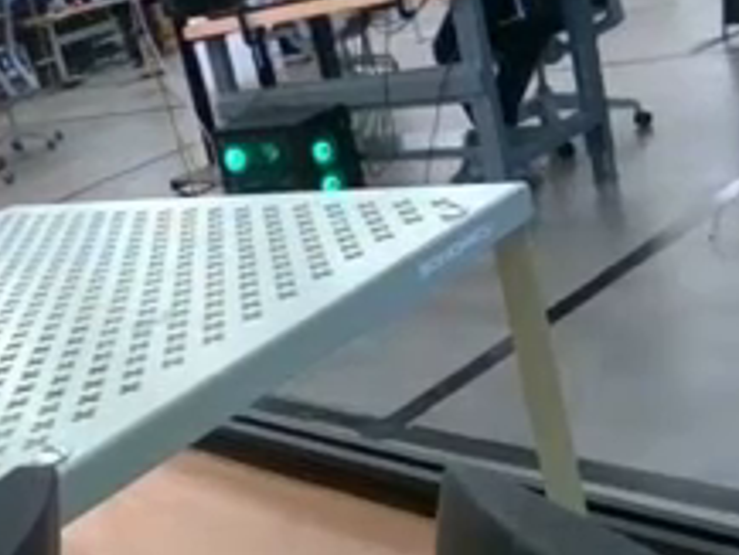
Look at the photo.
The point at <86, 529> is how far from the point at <635, 154>?
[A] 0.41 meters [B] 3.82 meters [C] 0.86 meters [D] 1.81 meters
Answer: B
From where this photo was taken, how far away is the point at <635, 154>?
[A] 2.24 meters [B] 4.17 meters [C] 7.75 meters
Answer: B
Along the camera's depth axis, how much farther is the point at <706, 175> than the point at <519, 543>?
[A] 5.33 meters [B] 3.70 meters
Answer: B
Can you estimate how far the point at <716, 120> is from the point at <706, 175>?
[A] 0.32 meters [B] 2.74 meters [C] 0.65 meters [D] 1.34 meters
Answer: C
Looking at this photo, what's the depth of the point at <628, 182>?
[A] 0.43 meters [B] 3.89 meters [C] 0.90 meters [D] 1.87 meters
Answer: B
Which is farther from the spot the photo was taken from, the point at <716, 120> or the point at <236, 73>?
[A] the point at <716, 120> [B] the point at <236, 73>
Answer: A
distance from camera to the point at <86, 529>?
[A] 0.35 meters [B] 0.54 meters
Answer: B
